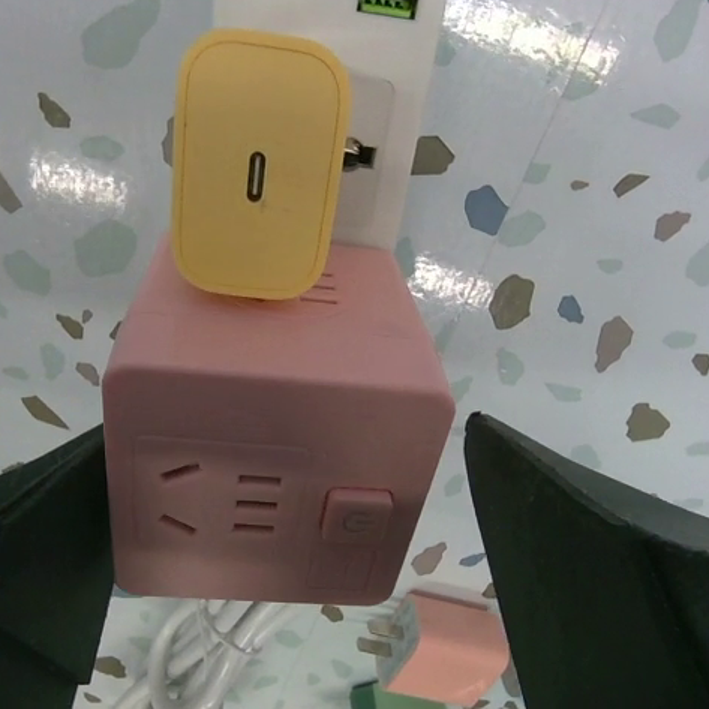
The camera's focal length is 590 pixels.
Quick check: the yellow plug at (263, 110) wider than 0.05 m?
No.

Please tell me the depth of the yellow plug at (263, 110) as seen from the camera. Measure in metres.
0.091 m.

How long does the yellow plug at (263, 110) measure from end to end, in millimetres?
42 mm.

